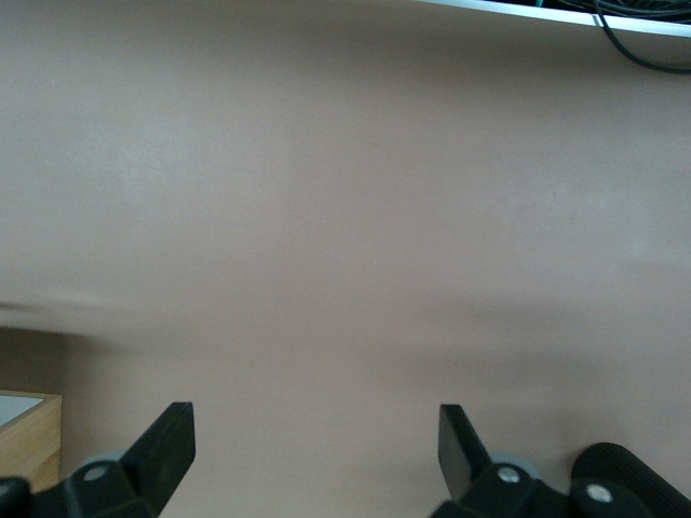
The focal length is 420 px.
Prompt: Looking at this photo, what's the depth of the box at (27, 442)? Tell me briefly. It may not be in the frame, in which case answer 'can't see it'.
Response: Close to 486 mm.

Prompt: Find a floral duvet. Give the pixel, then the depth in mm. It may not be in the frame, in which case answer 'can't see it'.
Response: can't see it

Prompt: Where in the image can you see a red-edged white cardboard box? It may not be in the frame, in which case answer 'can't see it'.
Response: can't see it

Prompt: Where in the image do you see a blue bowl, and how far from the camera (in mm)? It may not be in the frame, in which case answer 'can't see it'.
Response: can't see it

